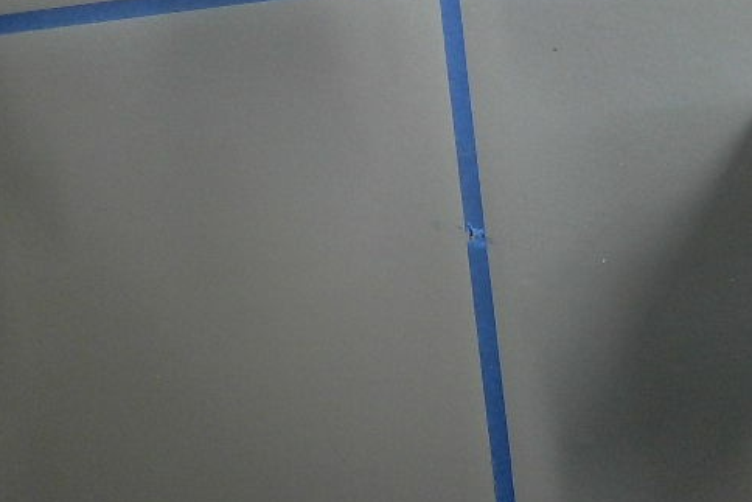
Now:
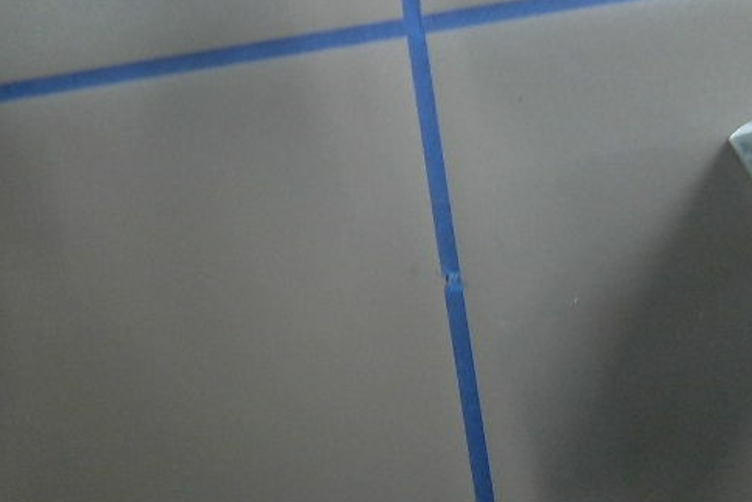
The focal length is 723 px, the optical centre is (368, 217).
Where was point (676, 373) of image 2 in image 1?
[705, 341]
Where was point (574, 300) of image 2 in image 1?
[602, 262]
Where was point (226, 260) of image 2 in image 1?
[239, 209]
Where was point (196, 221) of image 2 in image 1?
[209, 167]
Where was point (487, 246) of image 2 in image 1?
[514, 203]
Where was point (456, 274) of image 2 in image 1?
[480, 230]
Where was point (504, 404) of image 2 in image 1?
[525, 368]
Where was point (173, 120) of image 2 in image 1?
[187, 59]
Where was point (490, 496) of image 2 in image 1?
[507, 462]
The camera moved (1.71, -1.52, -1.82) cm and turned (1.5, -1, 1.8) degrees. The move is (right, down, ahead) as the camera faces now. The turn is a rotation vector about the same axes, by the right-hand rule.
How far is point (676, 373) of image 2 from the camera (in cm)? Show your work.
Match in image 1: (705, 341)
Lens distortion: small
With the camera's turn undone = (705, 341) rotated by (-1.5, 1, -1.8) degrees = (726, 351)
Shift in x = 726 - 676 = 50 px
Pixels from centre = 726 - 368 = 358 px
Depth = (focal length * move right - pixels from centre * move ahead) / shift = (723 * 1.71 - 358 * (-1.82)) / 50 = (1236.33 - (-651.56)) / 50 = 1887.89 / 50 = 37.8 cm
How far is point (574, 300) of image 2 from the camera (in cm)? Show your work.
Match in image 1: (602, 262)
Lens distortion: small
With the camera's turn undone = (602, 262) rotated by (-1.5, 1, -1.8) degrees = (618, 274)
Shift in x = 618 - 574 = 44 px
Pixels from centre = 618 - 368 = 250 px
Depth = (focal length * move right - pixels from centre * move ahead) / shift = (723 * 1.71 - 250 * (-1.82)) / 44 = (1236.33 - (-455)) / 44 = 1691.33 / 44 = 38.4 cm
